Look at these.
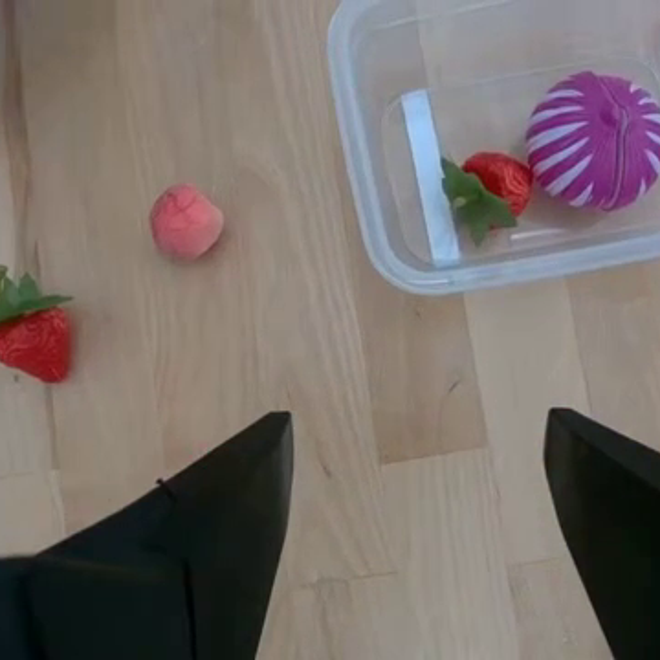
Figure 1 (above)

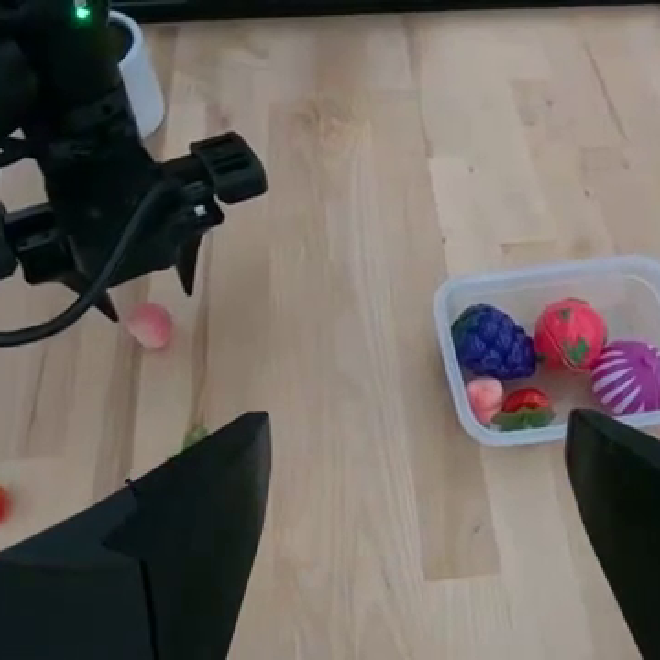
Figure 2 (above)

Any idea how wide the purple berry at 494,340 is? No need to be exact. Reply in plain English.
The purple berry at 494,340 has a width of 5 cm.
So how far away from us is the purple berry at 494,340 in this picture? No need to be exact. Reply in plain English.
Looking through the camera, the purple berry at 494,340 is about 40 cm away.
